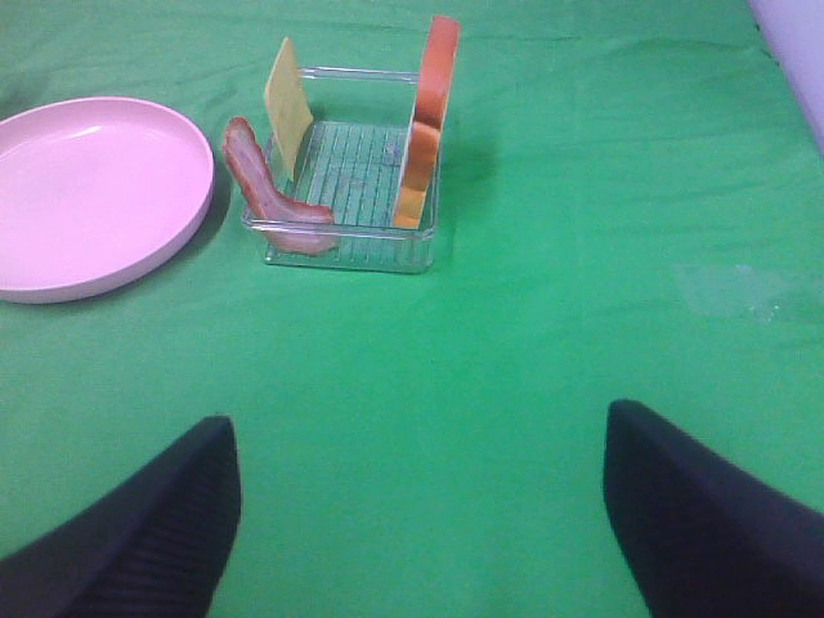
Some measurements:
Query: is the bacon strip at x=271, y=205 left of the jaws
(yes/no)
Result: Yes.
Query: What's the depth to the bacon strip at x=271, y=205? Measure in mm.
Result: Close to 454 millimeters.
